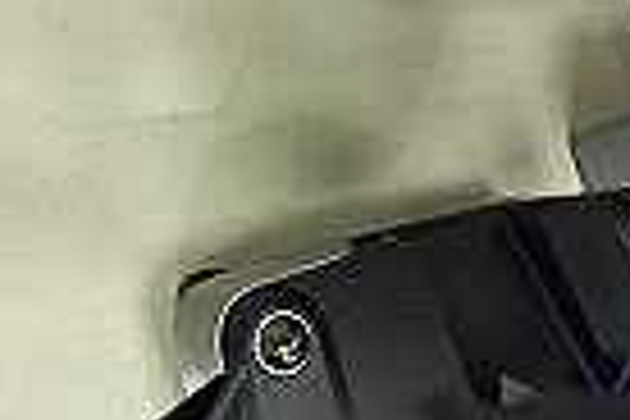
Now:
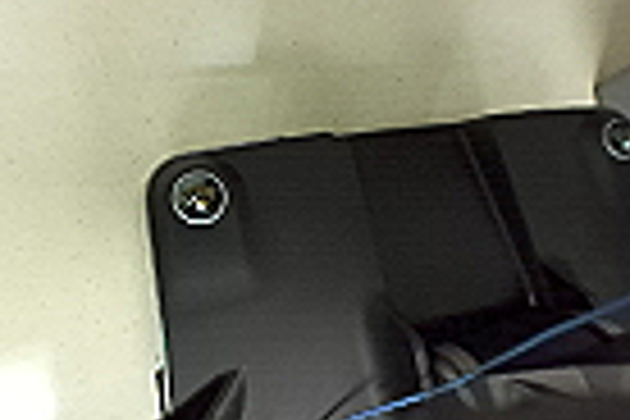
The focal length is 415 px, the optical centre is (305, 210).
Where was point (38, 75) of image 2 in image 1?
[18, 161]
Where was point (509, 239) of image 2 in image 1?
[568, 334]
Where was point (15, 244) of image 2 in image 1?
[0, 370]
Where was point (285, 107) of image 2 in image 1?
[296, 180]
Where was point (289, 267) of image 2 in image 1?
[382, 407]
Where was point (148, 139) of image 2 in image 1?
[153, 227]
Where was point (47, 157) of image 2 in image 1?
[35, 259]
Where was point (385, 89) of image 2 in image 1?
[390, 154]
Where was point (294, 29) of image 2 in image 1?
[298, 97]
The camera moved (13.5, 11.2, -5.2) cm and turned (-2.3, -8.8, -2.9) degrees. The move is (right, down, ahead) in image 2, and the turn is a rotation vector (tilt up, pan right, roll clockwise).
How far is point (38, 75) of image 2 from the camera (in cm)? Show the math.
Match in image 1: (18, 161)
Lens distortion: small
Corrected for the turn = (18, 161) rotated by (2.3, 8.8, 2.9) degrees = (105, 137)
Shift in x = 105 − 38 = 67 px
Pixels from centre = 105 − 305 = -200 px
Depth = (focal length × move right − pixels from centre × move ahead) ÷ shift = (415 × 13.5 − (-200) × (-5.2)) ÷ 67 = (5602.5 − 1040) ÷ 67 = 4562.5 ÷ 67 = 68.1 cm
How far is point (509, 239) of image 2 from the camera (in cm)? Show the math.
Match in image 1: (568, 334)
Lens distortion: small
Corrected for the turn = (568, 334) rotated by (2.3, 8.8, 2.9) degrees = (656, 346)
Shift in x = 656 − 509 = 147 px
Pixels from centre = 656 − 305 = 351 px
Depth = (focal length × move right − pixels from centre × move ahead) ÷ shift = (415 × 13.5 − 351 × (-5.2)) ÷ 147 = (5602.5 − (-1825.2)) ÷ 147 = 7427.7 ÷ 147 = 50.5 cm
